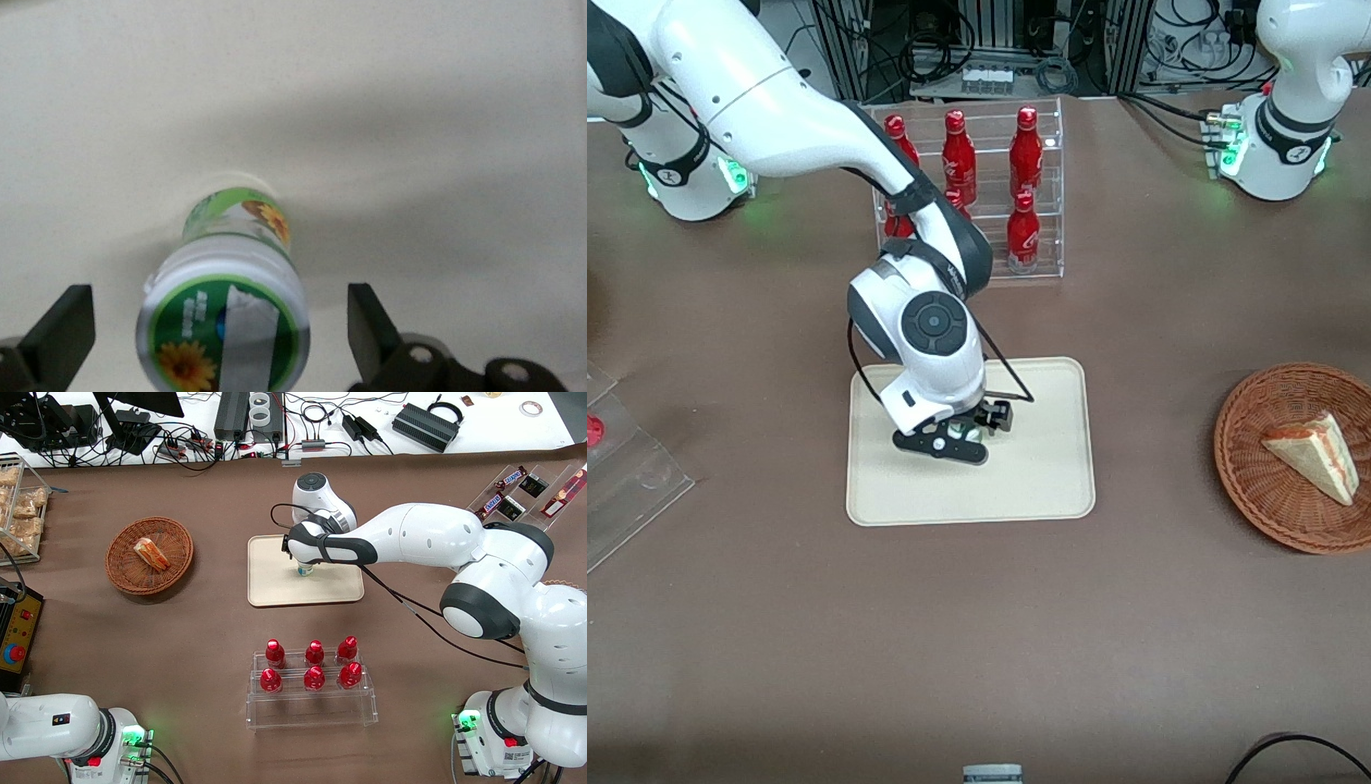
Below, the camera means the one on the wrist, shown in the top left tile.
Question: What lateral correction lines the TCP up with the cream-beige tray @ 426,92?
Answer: Right 91 mm.

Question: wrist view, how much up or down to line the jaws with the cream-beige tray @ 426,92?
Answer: Up 68 mm.

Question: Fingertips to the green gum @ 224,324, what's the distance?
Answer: Approx. 25 mm.

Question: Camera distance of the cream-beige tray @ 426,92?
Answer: Approx. 199 mm.

